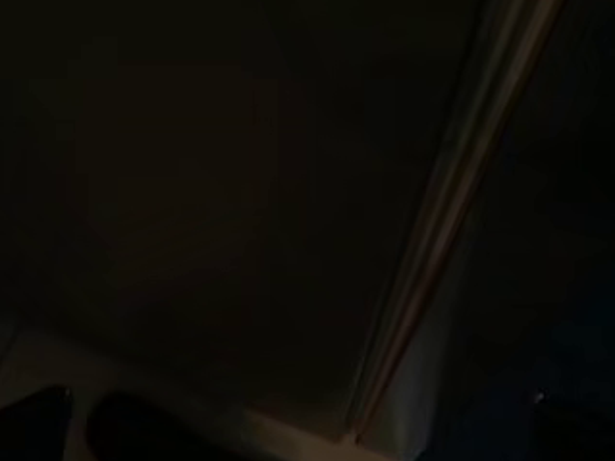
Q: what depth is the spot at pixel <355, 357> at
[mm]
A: Around 447 mm
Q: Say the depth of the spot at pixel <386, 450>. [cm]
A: Around 64.0 cm
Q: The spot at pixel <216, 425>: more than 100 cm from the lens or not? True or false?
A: False
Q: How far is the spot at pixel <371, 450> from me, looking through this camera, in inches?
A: Around 26.1 in
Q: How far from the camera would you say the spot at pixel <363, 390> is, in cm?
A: Around 50.7 cm
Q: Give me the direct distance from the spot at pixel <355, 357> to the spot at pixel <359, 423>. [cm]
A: Around 16.2 cm
